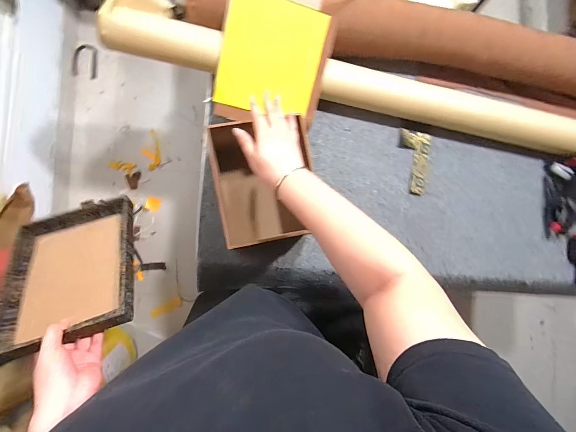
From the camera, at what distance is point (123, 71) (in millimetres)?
1400

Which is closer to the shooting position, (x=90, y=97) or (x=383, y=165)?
(x=383, y=165)

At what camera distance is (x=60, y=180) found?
1.41 m

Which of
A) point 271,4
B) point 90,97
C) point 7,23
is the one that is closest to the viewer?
point 271,4

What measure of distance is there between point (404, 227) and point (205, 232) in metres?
0.54

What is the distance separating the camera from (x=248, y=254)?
30.74 inches

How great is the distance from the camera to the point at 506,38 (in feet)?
2.57

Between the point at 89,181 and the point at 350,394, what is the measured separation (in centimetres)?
161.1

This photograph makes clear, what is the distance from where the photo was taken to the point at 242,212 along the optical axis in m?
0.78

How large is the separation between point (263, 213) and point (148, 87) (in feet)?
3.41

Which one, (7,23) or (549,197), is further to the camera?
(7,23)

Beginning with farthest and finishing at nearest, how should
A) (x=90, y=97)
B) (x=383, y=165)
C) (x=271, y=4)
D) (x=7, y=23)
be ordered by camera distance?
(x=90, y=97), (x=7, y=23), (x=383, y=165), (x=271, y=4)

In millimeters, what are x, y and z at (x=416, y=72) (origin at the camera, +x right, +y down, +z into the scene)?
(379, -423, 890)

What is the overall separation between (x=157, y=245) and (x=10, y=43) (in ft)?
2.99

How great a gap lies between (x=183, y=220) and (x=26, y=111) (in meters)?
0.72

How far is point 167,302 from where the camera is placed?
145.0 cm

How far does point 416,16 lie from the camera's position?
736mm

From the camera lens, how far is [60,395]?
1.259 feet

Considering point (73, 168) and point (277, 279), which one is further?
point (73, 168)

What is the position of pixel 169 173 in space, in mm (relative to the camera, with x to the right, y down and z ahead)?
(-581, -207, 1486)

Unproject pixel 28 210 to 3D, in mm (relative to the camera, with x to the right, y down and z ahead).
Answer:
(-980, -20, 1145)

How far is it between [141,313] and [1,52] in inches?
43.58

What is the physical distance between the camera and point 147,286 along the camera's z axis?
4.757 feet
